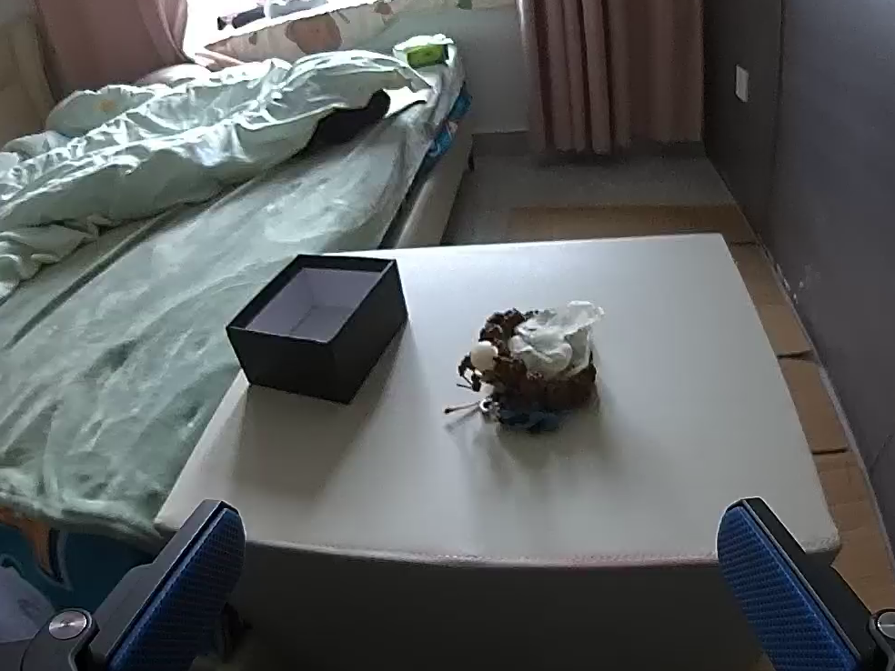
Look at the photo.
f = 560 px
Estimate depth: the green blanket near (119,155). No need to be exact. The camera is 89 cm from the green blanket near (119,155).
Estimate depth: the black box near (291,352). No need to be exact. The camera is 39 cm from the black box near (291,352).
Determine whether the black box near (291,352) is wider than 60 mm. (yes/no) yes
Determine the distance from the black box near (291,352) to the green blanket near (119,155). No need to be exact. Approximately 85 cm.
